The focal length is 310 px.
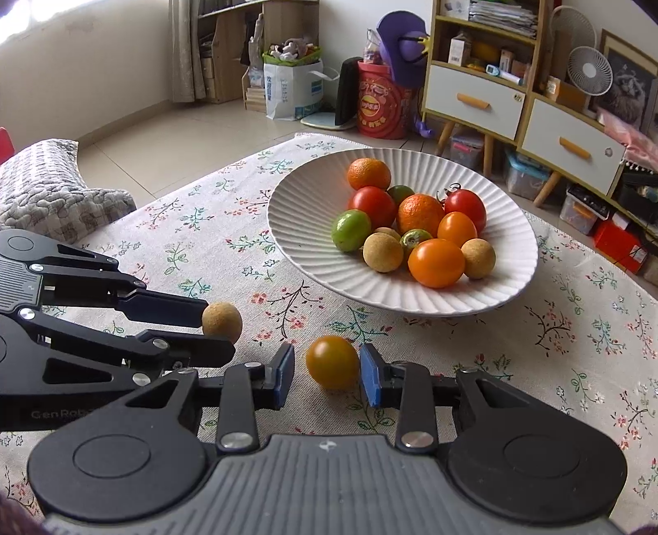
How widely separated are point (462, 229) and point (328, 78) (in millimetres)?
1367

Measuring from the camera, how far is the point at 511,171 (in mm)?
934

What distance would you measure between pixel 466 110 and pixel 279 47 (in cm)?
95.3

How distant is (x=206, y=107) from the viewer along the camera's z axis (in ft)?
5.660

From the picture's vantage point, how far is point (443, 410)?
0.146 metres

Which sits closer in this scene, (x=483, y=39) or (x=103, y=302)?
(x=103, y=302)

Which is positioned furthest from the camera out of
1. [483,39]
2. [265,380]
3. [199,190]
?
[483,39]

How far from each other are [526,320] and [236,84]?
2.204 metres

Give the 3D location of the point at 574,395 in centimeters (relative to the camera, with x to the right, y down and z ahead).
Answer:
(17.2, 8.0, 14.8)

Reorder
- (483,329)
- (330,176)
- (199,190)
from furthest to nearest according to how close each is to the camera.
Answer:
(199,190), (330,176), (483,329)

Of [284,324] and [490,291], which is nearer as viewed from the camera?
[490,291]

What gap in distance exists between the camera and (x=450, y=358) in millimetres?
175

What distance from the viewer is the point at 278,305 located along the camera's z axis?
0.207 meters

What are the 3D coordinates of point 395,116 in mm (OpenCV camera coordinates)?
(291, -693, 1150)

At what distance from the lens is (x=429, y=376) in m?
0.087

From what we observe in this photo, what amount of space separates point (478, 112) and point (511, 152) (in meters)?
0.210

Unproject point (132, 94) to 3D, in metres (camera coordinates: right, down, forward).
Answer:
(-1.341, -1.277, 1.509)

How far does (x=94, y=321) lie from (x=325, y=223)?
0.669 ft

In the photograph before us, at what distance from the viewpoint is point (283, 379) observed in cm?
10.4

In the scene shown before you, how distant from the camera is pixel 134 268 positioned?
233 millimetres

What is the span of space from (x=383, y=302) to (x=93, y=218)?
0.328m

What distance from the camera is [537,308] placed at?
0.198 m
